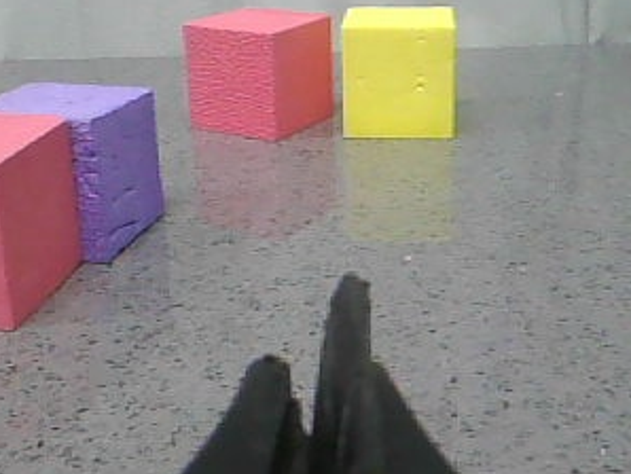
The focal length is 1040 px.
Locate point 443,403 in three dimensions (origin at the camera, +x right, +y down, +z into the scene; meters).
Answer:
(0.038, 0.050, 0.314)

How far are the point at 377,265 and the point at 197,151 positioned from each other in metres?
0.178

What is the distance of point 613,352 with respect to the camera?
340 mm

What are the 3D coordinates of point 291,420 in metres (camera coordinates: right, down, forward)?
(-0.002, 0.019, 0.106)

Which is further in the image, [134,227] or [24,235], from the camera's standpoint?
[134,227]

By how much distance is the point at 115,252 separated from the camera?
0.423 metres

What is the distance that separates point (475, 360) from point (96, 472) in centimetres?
12.4

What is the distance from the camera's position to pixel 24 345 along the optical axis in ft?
1.166

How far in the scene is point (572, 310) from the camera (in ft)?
1.207

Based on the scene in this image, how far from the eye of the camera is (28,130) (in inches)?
14.95

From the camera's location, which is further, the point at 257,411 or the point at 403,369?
the point at 403,369

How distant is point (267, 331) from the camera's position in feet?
1.179

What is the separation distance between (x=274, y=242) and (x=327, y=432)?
12.83 inches

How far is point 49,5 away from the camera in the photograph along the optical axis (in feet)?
2.506

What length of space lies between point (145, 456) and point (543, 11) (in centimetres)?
57.5

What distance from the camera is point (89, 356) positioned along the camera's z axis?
348 millimetres

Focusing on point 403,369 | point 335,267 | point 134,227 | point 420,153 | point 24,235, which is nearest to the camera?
point 403,369

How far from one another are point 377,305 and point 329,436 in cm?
27.2

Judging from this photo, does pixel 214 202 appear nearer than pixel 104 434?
No

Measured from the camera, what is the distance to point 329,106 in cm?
60.5

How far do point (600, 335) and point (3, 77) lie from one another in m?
0.511

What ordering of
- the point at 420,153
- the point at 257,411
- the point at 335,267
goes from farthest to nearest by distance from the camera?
1. the point at 420,153
2. the point at 335,267
3. the point at 257,411

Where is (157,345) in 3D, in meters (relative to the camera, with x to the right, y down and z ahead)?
(-0.053, 0.037, 0.352)
